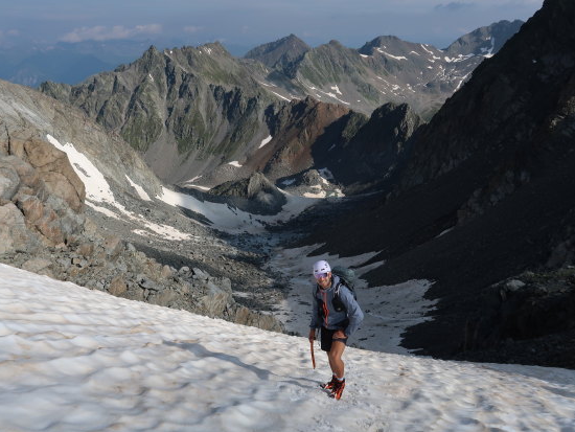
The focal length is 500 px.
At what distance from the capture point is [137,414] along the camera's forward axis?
6.38 metres

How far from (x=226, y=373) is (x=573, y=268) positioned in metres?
16.7

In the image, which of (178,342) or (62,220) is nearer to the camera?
(178,342)

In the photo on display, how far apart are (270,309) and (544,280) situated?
87.4ft

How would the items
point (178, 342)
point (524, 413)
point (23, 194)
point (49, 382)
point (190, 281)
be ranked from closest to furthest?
1. point (49, 382)
2. point (524, 413)
3. point (178, 342)
4. point (23, 194)
5. point (190, 281)

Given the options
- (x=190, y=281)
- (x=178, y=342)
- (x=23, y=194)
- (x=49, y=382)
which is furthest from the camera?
(x=190, y=281)

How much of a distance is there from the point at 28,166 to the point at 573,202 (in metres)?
36.4

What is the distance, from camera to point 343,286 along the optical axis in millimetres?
9070

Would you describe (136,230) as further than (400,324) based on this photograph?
Yes

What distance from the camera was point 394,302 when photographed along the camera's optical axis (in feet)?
134

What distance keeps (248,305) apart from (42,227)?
26350 millimetres

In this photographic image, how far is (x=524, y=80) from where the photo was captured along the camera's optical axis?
6973cm

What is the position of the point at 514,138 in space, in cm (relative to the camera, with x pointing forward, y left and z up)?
(6280, -2821, 960)

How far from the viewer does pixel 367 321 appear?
3712cm

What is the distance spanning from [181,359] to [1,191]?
12.7 metres

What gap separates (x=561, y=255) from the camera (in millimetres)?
30587

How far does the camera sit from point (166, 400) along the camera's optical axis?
7.16 meters

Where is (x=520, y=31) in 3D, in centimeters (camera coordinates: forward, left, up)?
(7533, -3471, 2746)

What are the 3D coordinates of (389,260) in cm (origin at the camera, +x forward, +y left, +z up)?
(5267, -1060, -467)

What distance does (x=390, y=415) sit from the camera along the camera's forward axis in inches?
324

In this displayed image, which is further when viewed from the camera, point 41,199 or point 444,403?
point 41,199

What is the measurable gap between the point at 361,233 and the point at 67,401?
202 ft

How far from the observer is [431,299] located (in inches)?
1510
